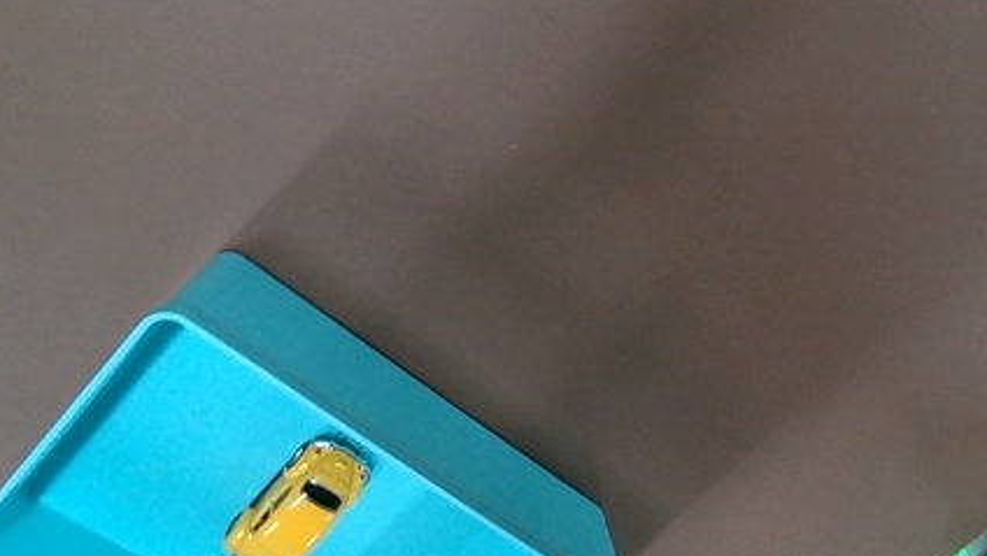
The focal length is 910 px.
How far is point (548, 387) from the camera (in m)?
0.564
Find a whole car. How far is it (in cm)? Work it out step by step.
Position in the image: (299, 505)
Endpoints: (270, 481), (326, 535)
Size in the image = sqrt((326 - 270)^2 + (535 - 481)^2) = 78 px
Real size ≈ 4.7 cm
Depth = focal length * real size / size in the image = 910 * 4.7 / 78 = 54.8 cm
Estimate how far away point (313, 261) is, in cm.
51.6
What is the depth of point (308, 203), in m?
0.502
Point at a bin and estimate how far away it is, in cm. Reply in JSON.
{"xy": [510, 480], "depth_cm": 53.3}
